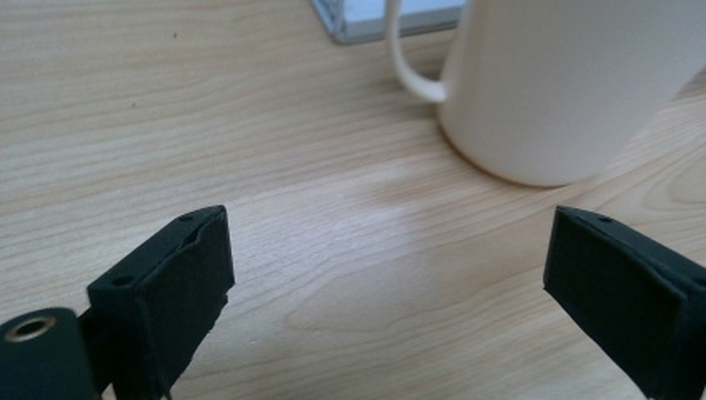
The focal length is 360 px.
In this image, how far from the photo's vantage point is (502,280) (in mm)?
135

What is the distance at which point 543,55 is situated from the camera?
0.114 m

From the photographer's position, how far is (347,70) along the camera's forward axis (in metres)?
0.193

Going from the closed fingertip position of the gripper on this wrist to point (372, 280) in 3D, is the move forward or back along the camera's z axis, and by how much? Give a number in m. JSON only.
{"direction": "forward", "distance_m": 0.019}

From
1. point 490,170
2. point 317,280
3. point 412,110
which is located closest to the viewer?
point 317,280

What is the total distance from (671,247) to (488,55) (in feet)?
0.364

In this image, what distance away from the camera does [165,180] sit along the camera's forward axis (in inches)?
5.88

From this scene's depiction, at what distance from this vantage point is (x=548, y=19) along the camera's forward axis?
10.6 centimetres

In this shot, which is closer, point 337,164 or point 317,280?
point 317,280

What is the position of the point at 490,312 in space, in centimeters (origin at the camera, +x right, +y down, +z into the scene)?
(4.9, 4.0, 12.9)

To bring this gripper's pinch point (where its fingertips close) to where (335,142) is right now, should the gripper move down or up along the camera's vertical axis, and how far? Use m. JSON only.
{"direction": "up", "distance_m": 0.034}

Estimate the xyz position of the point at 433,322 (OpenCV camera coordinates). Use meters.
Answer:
(0.028, 0.043, 0.126)

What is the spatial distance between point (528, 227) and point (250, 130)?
12.8cm

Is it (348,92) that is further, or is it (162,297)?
(348,92)

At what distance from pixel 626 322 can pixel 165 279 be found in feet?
0.291

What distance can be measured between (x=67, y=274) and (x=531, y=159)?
17.8cm

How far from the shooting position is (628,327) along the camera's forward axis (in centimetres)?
7.0

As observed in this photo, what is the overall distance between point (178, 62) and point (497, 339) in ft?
0.643

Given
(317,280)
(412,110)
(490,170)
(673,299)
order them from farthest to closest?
(412,110) > (490,170) > (317,280) > (673,299)

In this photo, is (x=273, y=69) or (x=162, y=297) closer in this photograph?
(x=162, y=297)

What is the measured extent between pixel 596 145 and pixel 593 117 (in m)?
0.016

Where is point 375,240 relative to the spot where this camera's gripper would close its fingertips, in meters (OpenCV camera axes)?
(-0.001, 0.008, 0.028)

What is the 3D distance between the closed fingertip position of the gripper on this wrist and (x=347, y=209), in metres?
0.037

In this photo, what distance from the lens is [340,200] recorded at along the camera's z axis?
15.0cm

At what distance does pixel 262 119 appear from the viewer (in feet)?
0.561

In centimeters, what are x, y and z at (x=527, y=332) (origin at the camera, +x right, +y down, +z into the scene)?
(6.1, 4.6, 12.6)

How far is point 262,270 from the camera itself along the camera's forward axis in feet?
0.433
